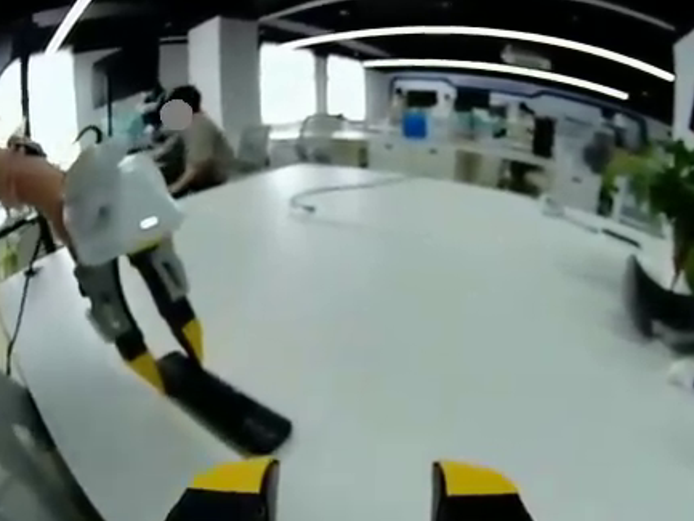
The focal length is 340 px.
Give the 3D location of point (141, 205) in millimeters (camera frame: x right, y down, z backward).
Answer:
(-121, -35, -174)

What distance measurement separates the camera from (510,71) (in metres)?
3.894

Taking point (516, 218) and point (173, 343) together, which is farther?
point (516, 218)

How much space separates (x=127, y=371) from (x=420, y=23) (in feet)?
15.967

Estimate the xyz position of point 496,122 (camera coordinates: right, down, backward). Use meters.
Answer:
(1.707, -1.644, -3.458)

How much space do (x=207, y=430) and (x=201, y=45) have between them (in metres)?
4.162

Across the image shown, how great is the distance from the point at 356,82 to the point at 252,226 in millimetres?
4962

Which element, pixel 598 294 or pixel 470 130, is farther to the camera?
pixel 470 130

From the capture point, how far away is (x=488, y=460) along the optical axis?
193mm

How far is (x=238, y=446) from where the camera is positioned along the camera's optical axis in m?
0.204

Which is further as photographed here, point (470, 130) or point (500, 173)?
point (470, 130)

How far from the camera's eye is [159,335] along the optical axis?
326mm

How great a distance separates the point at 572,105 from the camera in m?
3.489

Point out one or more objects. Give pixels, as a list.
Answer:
- cable [338, 188]

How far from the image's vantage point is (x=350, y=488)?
0.593 ft

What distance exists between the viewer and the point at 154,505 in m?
0.153

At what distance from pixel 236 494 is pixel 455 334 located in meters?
0.296

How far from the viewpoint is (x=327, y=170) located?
3.971ft
